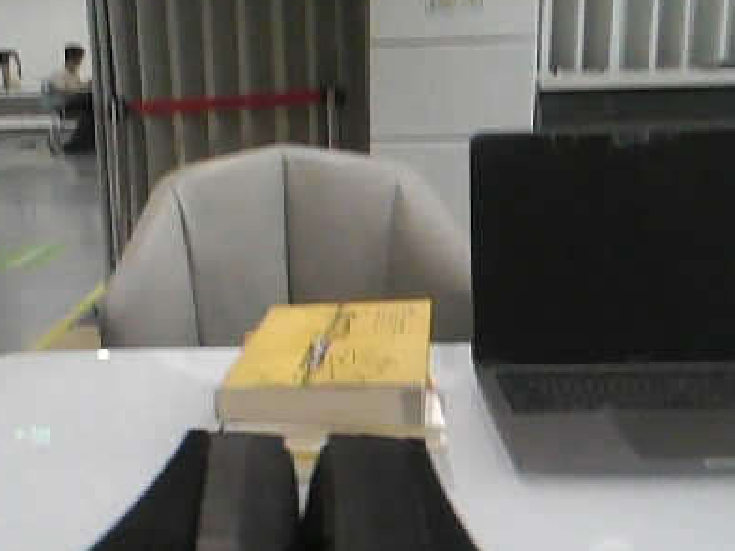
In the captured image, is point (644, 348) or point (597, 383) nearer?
point (597, 383)

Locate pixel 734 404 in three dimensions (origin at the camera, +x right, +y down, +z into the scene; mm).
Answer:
(286, 101, 742)

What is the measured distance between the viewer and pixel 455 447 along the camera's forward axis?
2.264 feet

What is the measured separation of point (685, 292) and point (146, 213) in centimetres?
66.5

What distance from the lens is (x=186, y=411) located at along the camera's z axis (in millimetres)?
759

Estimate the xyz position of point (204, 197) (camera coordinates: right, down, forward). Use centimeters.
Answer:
(-21.1, -10.2, 118.0)

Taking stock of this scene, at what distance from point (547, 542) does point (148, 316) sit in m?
0.666

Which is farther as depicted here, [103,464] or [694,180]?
[694,180]

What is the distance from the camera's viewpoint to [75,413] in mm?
754

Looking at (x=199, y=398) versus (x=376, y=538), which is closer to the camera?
(x=376, y=538)

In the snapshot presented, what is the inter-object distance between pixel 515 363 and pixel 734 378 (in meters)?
0.179

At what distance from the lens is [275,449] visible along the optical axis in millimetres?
113

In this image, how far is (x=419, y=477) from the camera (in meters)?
0.105

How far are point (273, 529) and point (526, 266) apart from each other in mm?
757

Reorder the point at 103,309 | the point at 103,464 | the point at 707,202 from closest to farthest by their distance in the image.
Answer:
the point at 103,464 < the point at 707,202 < the point at 103,309

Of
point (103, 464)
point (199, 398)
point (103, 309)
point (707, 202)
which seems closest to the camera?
point (103, 464)

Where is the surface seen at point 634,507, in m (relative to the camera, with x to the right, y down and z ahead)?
(0.169, 0.147, 0.594)

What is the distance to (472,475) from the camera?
64.0cm

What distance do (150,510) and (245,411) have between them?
54.6 centimetres

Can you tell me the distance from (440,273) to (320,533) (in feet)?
3.415

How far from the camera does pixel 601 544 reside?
54.8cm

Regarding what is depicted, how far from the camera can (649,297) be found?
0.842 m

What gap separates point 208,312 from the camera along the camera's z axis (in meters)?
1.166
